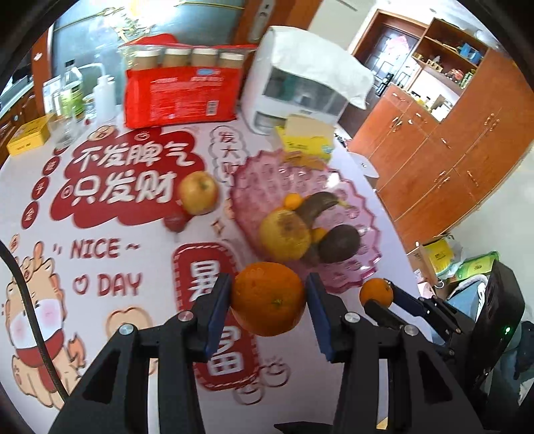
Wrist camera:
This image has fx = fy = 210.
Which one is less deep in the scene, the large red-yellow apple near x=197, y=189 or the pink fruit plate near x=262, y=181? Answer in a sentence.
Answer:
Pretty sure it's the large red-yellow apple.
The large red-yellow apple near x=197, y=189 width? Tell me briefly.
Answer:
Just about 60 mm.
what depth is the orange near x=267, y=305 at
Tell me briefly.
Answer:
96 mm.
